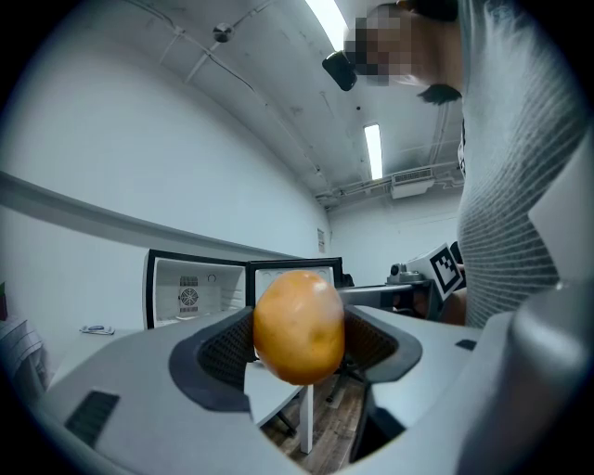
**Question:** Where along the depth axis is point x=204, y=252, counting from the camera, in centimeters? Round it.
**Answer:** Somewhere near 114 cm.

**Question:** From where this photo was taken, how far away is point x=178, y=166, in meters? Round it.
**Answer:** Point x=178, y=166 sits about 0.91 m away.

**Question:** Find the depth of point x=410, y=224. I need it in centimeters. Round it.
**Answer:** Estimated at 319 cm.

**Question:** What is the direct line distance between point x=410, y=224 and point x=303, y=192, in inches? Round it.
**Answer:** My estimate is 117 in.

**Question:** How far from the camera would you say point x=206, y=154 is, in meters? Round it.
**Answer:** I'd say 1.17 m.

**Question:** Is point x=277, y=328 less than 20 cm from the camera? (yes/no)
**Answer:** Yes.

